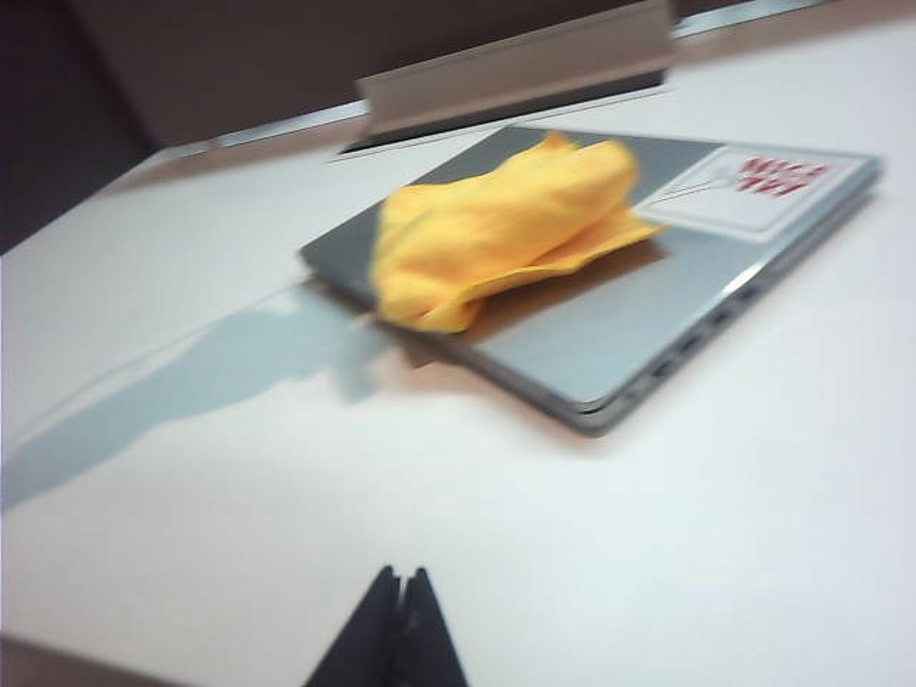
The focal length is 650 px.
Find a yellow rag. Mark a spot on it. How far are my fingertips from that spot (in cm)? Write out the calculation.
Where the fingertips would meet: pixel (405, 594), depth ≈ 9.6 cm
Yellow rag: pixel (463, 242), depth ≈ 33.8 cm
Forward = object depth − fingertip depth = 33.8 − 9.6 = 24.2 cm
Right of the fingertips ≈ 0.7 cm
Down from the fingertips ≈ -8.9 cm
Straight-line distance = √(forward² + right² + down²) = √(24.2² + 0.7² + (-8.9)²) = 25.8 cm
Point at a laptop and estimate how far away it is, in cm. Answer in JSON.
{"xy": [583, 342], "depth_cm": 30.2}
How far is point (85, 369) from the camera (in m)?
0.511
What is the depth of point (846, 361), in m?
0.269
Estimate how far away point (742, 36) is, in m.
0.628
